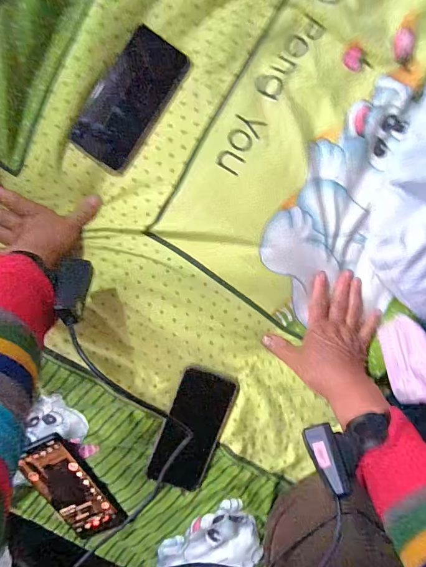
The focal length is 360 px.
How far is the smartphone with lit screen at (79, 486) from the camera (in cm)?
47.2
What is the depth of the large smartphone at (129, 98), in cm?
43.6
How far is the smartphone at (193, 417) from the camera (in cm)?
47.7
